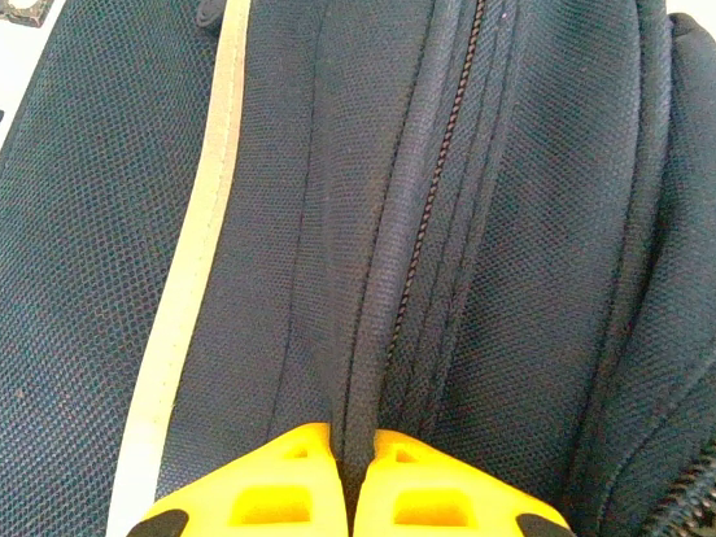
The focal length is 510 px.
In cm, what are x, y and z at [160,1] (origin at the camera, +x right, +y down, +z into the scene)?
(-5.9, -7.9, 15.0)

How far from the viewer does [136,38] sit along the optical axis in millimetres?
147

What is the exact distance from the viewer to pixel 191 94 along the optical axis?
5.59 inches

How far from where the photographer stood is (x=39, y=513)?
0.120 meters

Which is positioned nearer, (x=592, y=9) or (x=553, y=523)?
(x=553, y=523)

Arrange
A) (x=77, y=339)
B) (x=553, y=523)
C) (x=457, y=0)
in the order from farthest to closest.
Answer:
(x=77, y=339), (x=457, y=0), (x=553, y=523)

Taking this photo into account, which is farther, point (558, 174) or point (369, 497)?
point (558, 174)

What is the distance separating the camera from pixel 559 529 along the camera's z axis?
6.1cm

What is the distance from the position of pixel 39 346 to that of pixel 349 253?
95 millimetres

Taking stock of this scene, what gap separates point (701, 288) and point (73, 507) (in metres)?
0.142

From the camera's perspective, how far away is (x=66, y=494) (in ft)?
0.396

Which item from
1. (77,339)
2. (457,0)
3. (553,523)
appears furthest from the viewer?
(77,339)

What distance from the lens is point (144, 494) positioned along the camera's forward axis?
4.63 inches

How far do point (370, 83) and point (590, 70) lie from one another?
0.048 meters

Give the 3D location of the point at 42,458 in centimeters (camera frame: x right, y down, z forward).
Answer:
(-7.8, 4.7, 12.3)

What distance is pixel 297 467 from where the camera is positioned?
0.074 meters

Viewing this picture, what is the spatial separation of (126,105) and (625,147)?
4.98 inches

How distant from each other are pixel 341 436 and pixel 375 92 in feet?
0.193

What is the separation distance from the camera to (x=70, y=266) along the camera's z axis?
0.134 meters

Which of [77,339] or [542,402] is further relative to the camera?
[77,339]

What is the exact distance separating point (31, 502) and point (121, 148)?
0.093 metres

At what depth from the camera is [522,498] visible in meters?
0.068

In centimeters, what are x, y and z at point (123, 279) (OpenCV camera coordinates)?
(-6.1, 0.3, 13.1)
